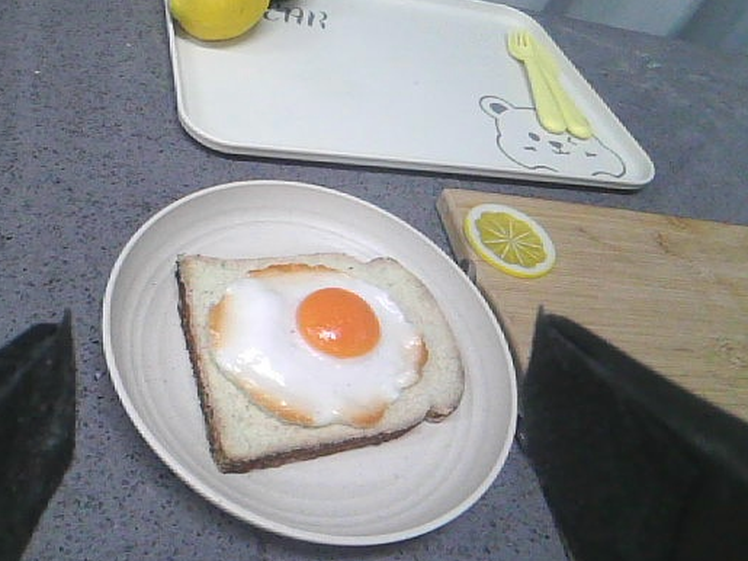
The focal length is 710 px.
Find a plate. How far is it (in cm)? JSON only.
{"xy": [385, 493], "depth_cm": 30.8}
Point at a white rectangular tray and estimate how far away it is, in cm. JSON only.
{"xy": [365, 71], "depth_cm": 57.9}
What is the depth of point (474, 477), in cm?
31.0
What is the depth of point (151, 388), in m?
0.31
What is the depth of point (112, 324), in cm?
30.8
